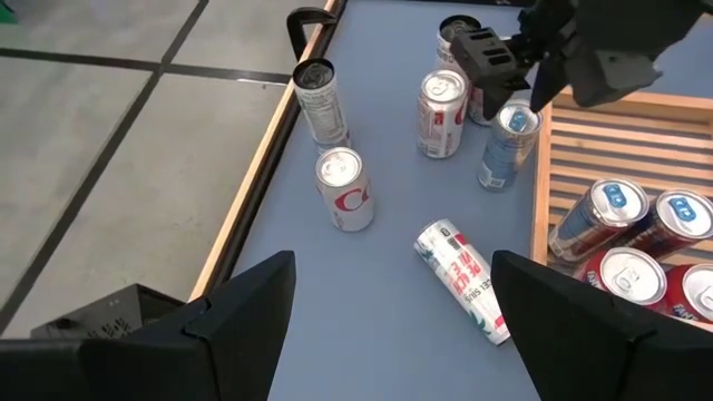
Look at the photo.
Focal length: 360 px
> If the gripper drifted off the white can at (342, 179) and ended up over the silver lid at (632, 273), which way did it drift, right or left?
Right.
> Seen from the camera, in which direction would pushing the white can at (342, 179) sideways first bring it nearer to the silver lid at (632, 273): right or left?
Right.
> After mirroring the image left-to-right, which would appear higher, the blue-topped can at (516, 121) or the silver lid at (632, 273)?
The blue-topped can.
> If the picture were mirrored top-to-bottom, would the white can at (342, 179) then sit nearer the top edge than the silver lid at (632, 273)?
No.
